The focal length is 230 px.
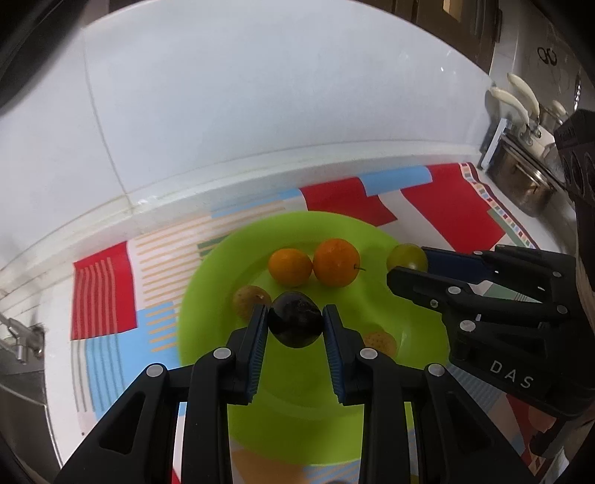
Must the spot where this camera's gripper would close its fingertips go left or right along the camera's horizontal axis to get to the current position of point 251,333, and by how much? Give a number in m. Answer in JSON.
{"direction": "left", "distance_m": 0.017}

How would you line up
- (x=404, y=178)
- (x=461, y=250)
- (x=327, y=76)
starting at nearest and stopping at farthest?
(x=327, y=76) → (x=461, y=250) → (x=404, y=178)

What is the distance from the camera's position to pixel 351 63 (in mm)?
173

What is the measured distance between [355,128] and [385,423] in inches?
11.31

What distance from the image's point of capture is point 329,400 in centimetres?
13.5

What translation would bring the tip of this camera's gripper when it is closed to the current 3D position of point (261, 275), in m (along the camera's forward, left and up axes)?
(0.063, 0.028, 0.015)

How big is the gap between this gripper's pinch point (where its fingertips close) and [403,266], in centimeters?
7.4

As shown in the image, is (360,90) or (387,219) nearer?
(360,90)

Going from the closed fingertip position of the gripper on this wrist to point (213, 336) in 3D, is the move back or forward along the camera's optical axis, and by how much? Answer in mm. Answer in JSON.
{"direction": "forward", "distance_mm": 21}

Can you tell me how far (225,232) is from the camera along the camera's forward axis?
0.723 ft

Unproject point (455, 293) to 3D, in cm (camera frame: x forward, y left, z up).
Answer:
(8.9, -7.8, -2.0)

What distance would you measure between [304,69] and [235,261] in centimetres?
19.3

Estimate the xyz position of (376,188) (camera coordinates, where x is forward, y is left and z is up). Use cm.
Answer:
(28.4, -10.9, 8.6)

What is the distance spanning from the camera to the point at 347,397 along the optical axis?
0.202ft

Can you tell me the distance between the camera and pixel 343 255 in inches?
6.82

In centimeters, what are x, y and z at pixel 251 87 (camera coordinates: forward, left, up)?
(16.4, 3.9, 14.9)

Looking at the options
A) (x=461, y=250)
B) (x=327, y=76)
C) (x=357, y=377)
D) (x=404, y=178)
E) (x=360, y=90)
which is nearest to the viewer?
(x=357, y=377)

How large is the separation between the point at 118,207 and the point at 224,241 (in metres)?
0.128

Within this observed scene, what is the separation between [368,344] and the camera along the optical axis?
0.144 meters

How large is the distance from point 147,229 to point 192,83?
15.2 centimetres

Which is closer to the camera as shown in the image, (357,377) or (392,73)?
(357,377)

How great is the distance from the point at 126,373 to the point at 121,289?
3.30 inches

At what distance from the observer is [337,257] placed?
6.79 inches

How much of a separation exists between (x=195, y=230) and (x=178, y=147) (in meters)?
0.086

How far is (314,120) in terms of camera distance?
218 mm

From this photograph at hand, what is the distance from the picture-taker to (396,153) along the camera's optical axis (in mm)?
289

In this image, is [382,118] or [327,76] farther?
[382,118]
